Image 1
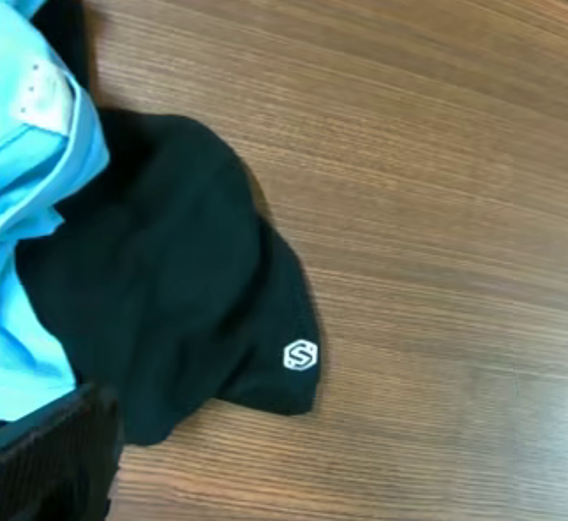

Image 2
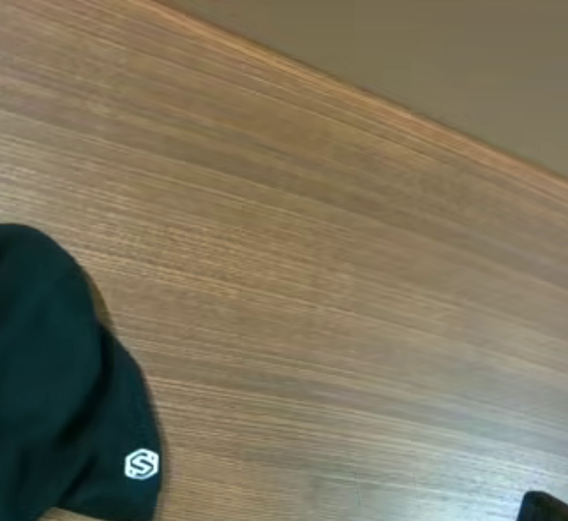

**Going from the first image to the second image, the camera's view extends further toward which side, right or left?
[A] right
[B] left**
[A]

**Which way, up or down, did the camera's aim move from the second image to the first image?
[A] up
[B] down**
[B]

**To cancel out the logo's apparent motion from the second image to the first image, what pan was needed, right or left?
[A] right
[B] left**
[A]

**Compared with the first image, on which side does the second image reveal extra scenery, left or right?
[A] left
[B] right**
[B]

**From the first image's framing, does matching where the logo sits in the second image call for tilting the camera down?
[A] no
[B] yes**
[A]

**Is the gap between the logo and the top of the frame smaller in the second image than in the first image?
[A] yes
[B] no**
[B]

